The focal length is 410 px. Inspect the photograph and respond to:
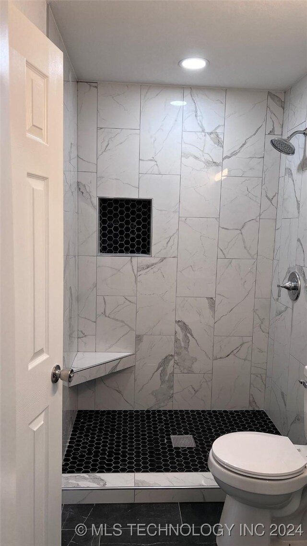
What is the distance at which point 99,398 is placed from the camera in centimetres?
317

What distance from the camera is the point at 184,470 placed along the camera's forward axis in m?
2.42

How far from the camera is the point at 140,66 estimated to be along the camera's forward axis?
8.51ft

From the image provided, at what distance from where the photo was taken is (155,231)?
3.06 meters

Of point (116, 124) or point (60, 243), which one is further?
point (116, 124)

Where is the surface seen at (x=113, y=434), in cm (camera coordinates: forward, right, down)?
(283, -28, 111)

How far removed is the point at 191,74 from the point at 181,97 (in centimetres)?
28

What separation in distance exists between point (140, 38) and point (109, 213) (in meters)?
1.23

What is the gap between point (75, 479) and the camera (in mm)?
2262

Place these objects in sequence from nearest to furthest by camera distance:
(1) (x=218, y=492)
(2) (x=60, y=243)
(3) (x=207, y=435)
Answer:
(2) (x=60, y=243)
(1) (x=218, y=492)
(3) (x=207, y=435)

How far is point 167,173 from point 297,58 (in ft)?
3.60

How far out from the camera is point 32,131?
4.04ft

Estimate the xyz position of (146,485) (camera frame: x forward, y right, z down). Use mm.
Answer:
(2236, -40, 1153)

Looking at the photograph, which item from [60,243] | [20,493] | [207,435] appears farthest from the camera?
[207,435]

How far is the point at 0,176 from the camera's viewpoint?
1.03m

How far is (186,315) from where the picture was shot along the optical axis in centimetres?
315

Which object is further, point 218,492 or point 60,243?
point 218,492

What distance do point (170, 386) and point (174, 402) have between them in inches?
5.2

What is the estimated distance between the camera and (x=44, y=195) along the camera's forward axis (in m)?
1.34

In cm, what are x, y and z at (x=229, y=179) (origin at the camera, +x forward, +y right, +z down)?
(306, 57, -69)

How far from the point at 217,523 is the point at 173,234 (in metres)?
1.85

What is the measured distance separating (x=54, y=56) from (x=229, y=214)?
1.94 m

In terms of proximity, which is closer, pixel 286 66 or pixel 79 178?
pixel 286 66
